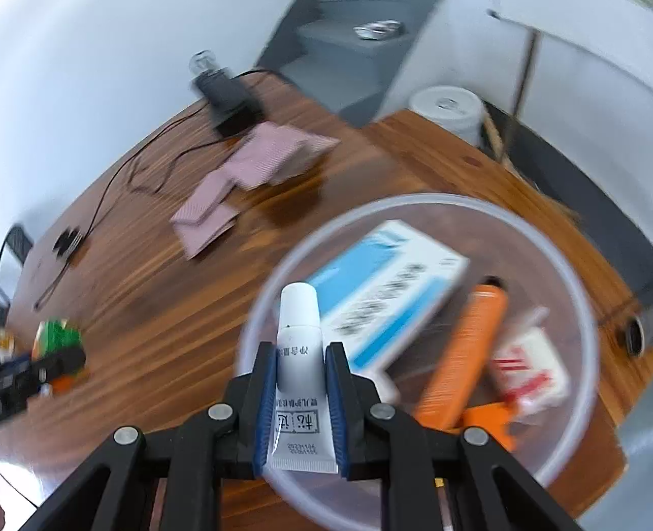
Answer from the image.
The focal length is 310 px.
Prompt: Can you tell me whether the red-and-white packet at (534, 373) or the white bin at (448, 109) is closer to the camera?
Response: The red-and-white packet, I think.

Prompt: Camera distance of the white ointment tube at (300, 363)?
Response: 0.114 m.

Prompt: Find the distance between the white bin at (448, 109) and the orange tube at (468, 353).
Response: About 1.171 m, straight-line.

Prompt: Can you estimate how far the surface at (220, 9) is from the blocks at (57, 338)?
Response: Roughly 1.972 m.

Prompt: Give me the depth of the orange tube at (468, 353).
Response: The orange tube at (468, 353) sits about 0.153 m away.

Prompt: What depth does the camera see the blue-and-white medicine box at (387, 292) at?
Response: Around 0.180 m.

